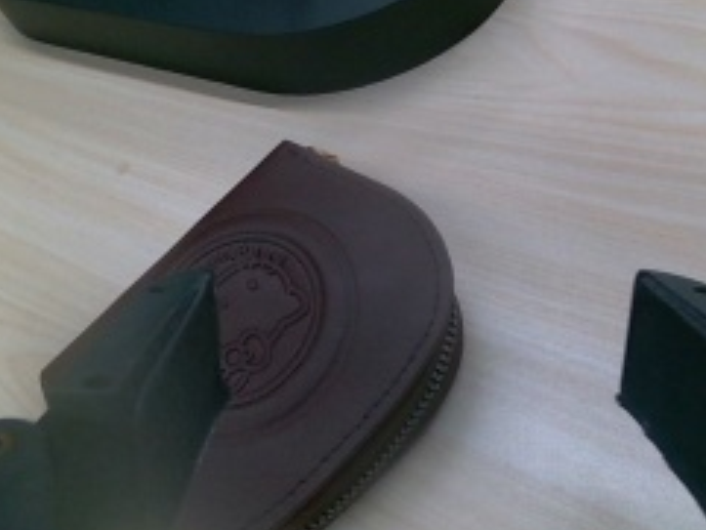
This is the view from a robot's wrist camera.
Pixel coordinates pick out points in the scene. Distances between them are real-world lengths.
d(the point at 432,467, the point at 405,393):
0.03 meters
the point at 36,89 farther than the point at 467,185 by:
0.10 meters
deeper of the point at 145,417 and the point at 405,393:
The point at 405,393
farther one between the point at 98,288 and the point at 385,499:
The point at 98,288
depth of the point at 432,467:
0.16 meters
